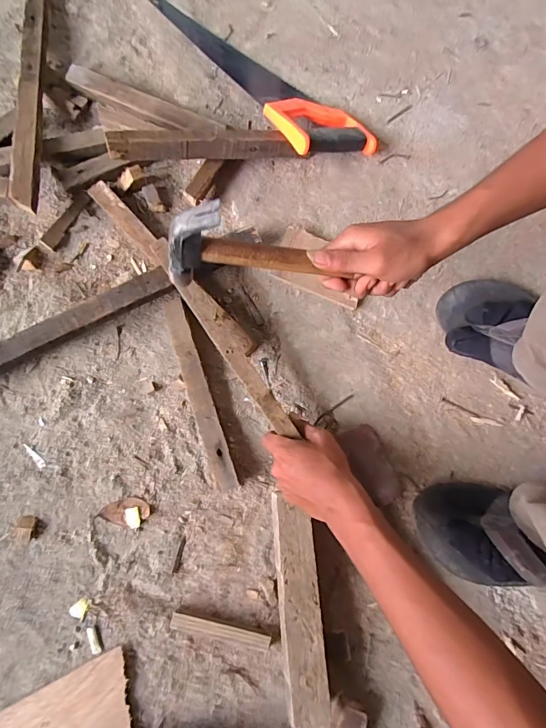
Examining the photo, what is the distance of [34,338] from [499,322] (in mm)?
596

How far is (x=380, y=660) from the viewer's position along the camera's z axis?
467 mm

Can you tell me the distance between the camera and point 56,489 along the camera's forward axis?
51.5cm

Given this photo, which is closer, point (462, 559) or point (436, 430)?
point (462, 559)

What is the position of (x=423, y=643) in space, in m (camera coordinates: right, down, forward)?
(0.113, 0.210, 0.296)

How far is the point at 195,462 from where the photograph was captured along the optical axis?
0.53 metres

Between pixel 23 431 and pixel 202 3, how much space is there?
0.73m

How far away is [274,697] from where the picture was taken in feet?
1.47

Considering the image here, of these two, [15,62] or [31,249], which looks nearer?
[31,249]

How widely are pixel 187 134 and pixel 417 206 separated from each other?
338 millimetres

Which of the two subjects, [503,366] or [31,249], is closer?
[503,366]

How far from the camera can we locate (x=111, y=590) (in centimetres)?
48.8

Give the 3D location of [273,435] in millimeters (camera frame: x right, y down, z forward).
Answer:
(1, 86, 470)

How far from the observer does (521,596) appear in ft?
1.57

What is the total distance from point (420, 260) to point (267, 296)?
24.2 centimetres

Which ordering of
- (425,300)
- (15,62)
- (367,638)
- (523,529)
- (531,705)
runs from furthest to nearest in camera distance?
1. (15,62)
2. (425,300)
3. (367,638)
4. (523,529)
5. (531,705)

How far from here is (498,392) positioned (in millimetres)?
526

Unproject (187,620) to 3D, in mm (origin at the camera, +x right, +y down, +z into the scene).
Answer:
(-101, 302, 464)

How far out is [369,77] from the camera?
2.054 feet

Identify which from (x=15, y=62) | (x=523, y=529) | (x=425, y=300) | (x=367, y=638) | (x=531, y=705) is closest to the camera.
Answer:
(x=531, y=705)

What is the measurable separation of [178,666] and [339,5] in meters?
1.00

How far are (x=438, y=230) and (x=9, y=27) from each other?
30.69 inches

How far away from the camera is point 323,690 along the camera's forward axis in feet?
1.40
